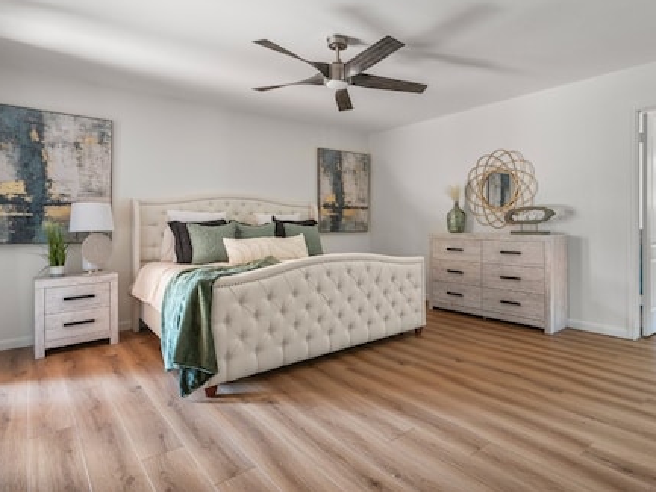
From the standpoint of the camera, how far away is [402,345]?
340cm

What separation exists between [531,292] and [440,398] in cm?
185

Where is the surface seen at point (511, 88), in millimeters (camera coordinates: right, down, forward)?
(1814, -1552, 3787)

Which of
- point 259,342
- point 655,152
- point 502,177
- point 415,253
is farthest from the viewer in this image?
point 415,253

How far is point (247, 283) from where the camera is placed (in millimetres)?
2614

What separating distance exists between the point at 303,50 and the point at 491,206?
261 cm

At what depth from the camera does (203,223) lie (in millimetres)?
4246

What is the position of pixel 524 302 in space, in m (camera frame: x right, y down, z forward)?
(1.87, 0.53, 3.70)

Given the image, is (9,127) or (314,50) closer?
(314,50)

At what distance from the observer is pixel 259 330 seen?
106 inches

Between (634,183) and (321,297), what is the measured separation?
2791 mm

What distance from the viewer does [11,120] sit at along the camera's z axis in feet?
12.4

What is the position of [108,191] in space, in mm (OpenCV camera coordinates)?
(-2039, -529, 4179)

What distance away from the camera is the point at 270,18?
103 inches

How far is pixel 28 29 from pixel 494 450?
3782 millimetres

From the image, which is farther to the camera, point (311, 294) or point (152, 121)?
point (152, 121)

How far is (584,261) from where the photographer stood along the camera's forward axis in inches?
142

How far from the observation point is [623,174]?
3257mm

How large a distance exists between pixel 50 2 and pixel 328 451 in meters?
2.91

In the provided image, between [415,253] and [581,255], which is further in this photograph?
[415,253]

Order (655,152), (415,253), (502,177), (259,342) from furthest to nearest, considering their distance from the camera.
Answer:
(415,253)
(502,177)
(655,152)
(259,342)

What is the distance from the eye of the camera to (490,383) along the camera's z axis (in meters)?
2.50

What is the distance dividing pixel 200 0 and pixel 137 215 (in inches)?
91.1
